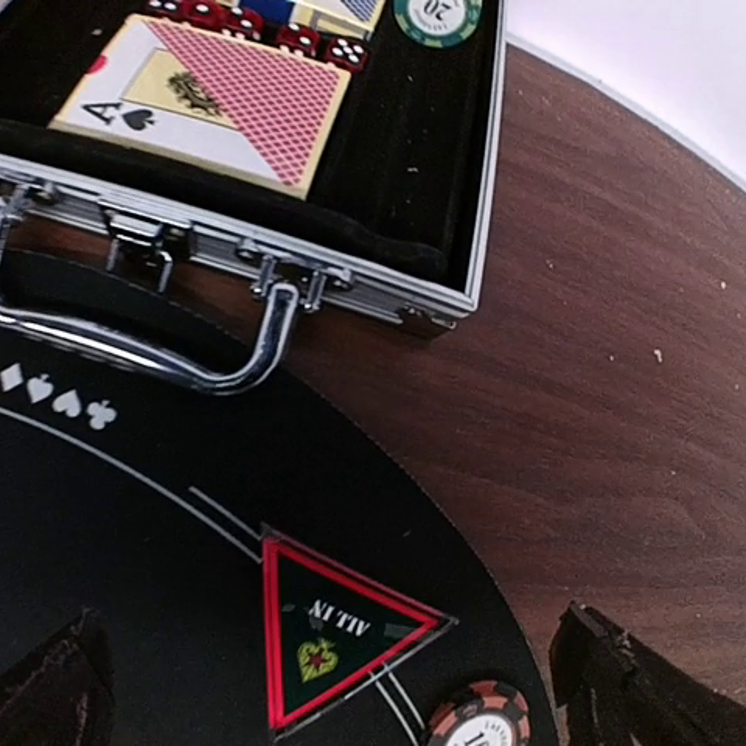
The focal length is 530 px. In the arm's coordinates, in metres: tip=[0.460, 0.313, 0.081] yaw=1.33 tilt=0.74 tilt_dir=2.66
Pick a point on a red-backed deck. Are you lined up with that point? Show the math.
Red-backed deck: at (205, 101)
Where the gripper would land, going straight down: (295, 608)
Gap right in the picture ≈ -0.037 m
Gap up in the picture ≈ 0.158 m
Picture right, in the arm's axes = (cos(yaw), sin(yaw)) = (cos(1.33), sin(1.33)) = (0.238, 0.971)
Picture up, in the arm's axes = (-sin(yaw), cos(yaw)) = (-0.971, 0.238)
Move = gap right × picture right + gap up × picture up = -0.037 × (0.238, 0.971) + 0.158 × (-0.971, 0.238) = (-0.162, 0.002) m
Target = tip + move = (0.460, 0.313) + (-0.162, 0.002) = (0.298, 0.315) m
Distance to move = √((-0.162)² + 0.002²) = 0.162 m
Lined up (within 0.02 m)? 0.162 ≥ 0.02, so no
